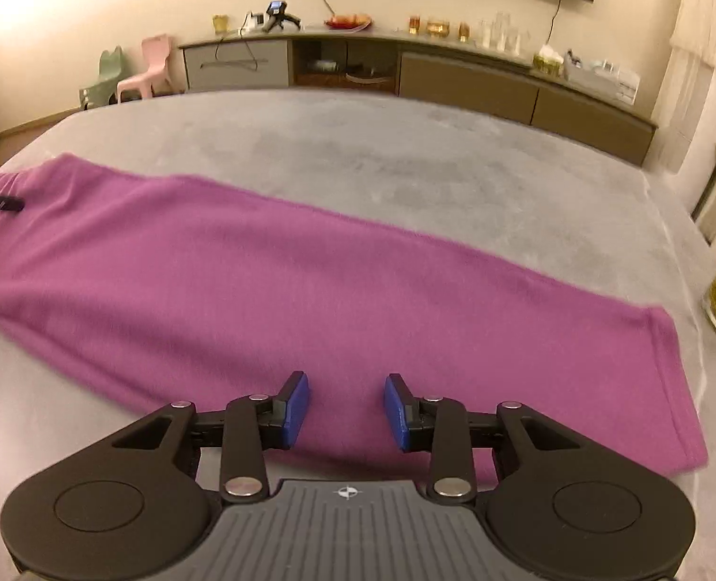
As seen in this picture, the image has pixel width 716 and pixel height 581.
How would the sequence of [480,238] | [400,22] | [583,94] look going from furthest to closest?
[400,22]
[583,94]
[480,238]

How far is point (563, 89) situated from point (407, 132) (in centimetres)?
114.4

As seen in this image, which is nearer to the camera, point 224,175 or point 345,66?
point 224,175

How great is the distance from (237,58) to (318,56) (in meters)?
0.402

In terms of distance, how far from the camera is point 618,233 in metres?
0.330

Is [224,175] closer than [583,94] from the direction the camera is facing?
Yes

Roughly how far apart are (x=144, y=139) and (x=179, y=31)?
1870 mm

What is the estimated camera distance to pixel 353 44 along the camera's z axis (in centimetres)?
141.8

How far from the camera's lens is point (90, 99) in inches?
63.51

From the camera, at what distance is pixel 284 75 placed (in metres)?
1.379

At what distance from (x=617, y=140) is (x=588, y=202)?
1215 mm

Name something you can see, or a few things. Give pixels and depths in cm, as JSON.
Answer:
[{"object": "grey counter", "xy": [399, 140], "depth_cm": 43.1}]

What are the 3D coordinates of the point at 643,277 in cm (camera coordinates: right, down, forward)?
(30.5, -1.7, 28.6)

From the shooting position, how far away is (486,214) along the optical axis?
330 millimetres

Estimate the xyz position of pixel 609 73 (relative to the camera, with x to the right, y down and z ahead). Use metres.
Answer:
(1.160, -1.011, 1.078)

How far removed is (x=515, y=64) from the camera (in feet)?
3.578

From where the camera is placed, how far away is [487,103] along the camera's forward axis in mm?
1230

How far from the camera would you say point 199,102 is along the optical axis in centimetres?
55.9
